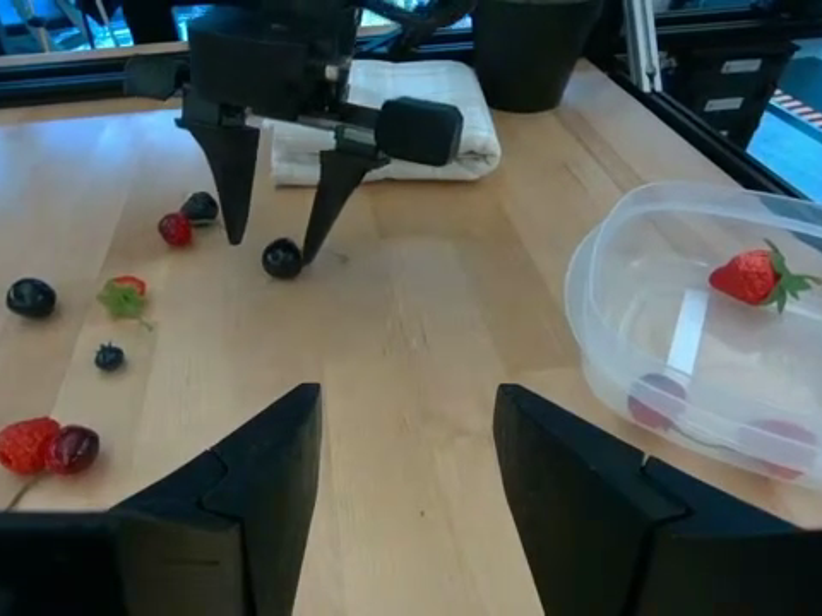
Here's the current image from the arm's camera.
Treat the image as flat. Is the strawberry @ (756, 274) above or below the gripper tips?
In the image, the strawberry @ (756, 274) is above the gripper tips.

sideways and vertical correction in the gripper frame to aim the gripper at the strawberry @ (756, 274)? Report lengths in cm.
You'd move 20.3cm right and 2.6cm down.

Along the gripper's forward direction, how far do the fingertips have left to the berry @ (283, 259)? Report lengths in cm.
Around 23.5cm forward.

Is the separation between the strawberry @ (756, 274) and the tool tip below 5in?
nope

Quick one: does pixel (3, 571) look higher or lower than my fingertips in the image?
Pixel (3, 571) is lower in the image.

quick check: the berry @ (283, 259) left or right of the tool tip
I'm going with left.

